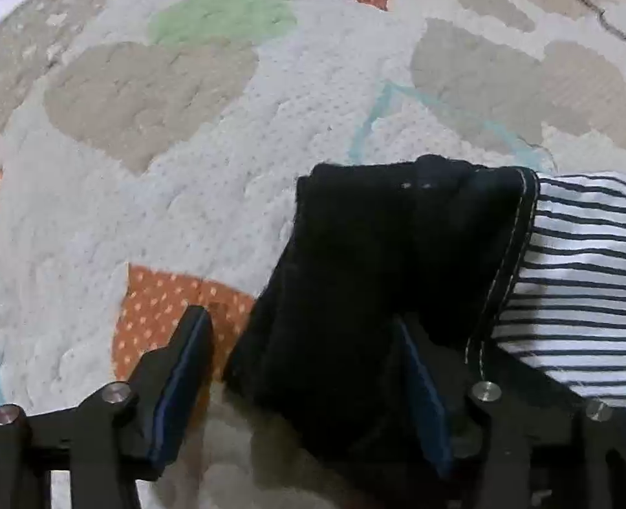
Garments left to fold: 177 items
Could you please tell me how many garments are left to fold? There are 177 items left to fold.
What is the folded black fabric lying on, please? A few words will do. A pale, patterned quilted cover
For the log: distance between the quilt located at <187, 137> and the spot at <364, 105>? 87mm
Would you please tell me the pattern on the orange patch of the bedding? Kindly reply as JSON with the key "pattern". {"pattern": "polka dots"}
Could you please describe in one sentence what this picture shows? A dark gripper with blue-lined fingers is over a folded black cloth item with a striped section, lying on a pale quilted cover decorated with hearts and other shapes.
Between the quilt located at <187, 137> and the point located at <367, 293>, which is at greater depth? the quilt
